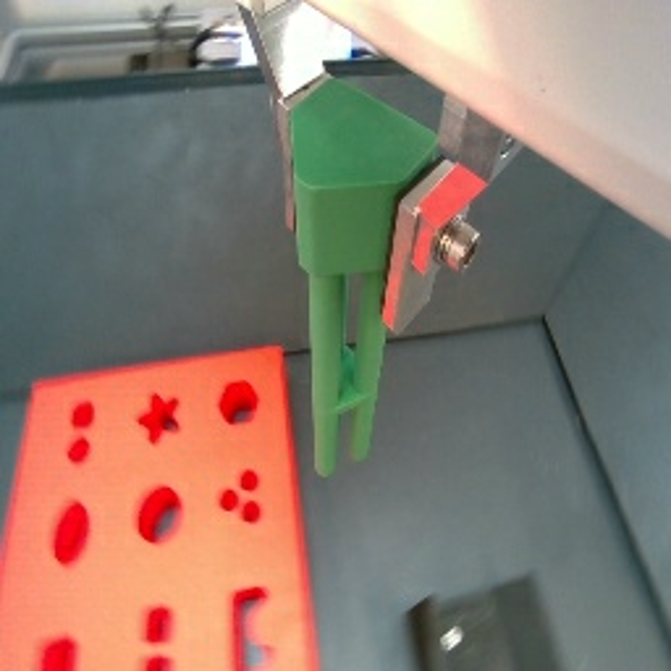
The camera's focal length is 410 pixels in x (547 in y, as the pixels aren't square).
Query: The spot at pixel (106, 541) and the spot at pixel (504, 638): distance in mm?
Result: 335mm
Query: Estimate the real-world distance between the spot at pixel (179, 127) and the spot at pixel (588, 43). Report lengths in mm.
Result: 393mm
Query: is the spot at pixel (360, 161) more distant from the lens than the spot at pixel (386, 383)
Result: no
